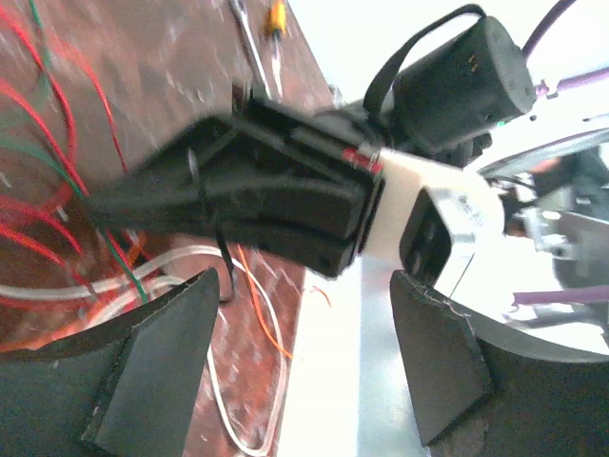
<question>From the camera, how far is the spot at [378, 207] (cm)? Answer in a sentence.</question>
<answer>The camera is separated from the spot at [378, 207] by 18.2 centimetres.</answer>
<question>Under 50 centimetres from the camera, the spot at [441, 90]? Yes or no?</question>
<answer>Yes.</answer>
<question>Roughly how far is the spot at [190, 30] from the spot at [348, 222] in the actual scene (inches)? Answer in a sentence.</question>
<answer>The vector from the spot at [190, 30] to the spot at [348, 222] has a length of 9.5 inches.</answer>
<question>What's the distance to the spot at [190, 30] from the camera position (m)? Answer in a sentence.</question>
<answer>The depth of the spot at [190, 30] is 0.306 metres.</answer>
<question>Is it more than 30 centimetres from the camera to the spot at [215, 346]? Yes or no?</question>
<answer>No.</answer>
